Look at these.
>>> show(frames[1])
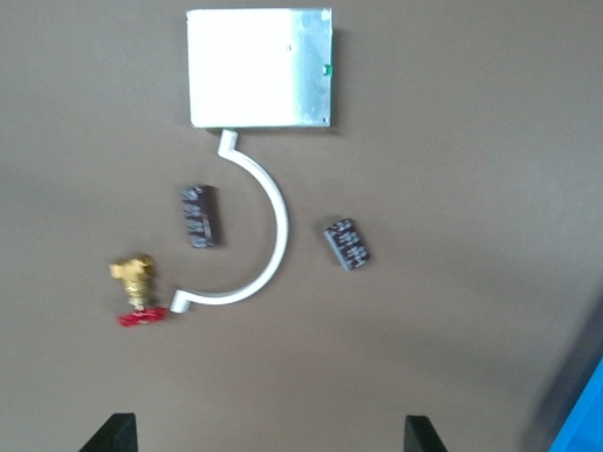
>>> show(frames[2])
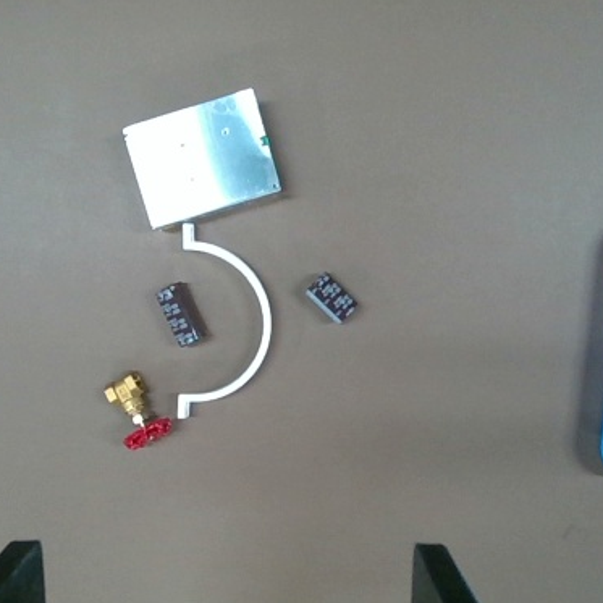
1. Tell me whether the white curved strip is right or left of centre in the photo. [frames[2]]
left
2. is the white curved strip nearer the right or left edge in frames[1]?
left
